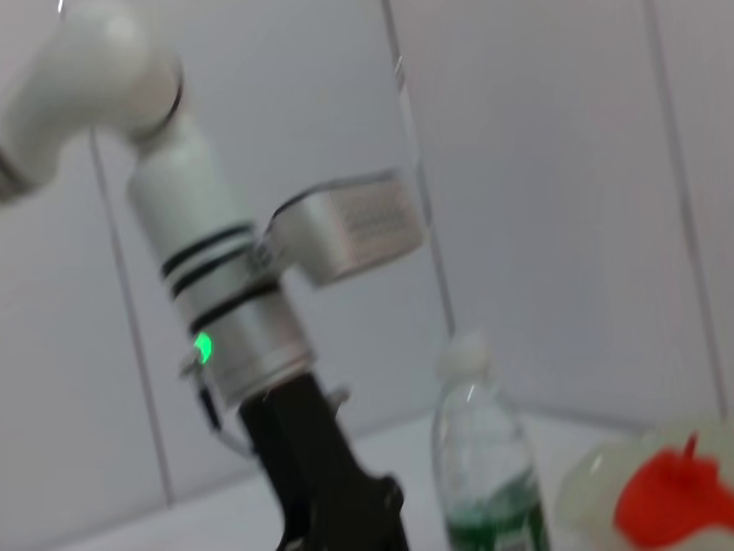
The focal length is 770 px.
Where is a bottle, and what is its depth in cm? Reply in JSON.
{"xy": [481, 462], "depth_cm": 44.0}
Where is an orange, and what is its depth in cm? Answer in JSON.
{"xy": [672, 495], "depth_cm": 47.4}
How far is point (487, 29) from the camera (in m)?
0.846
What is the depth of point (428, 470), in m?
0.804
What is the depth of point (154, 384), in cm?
89.3
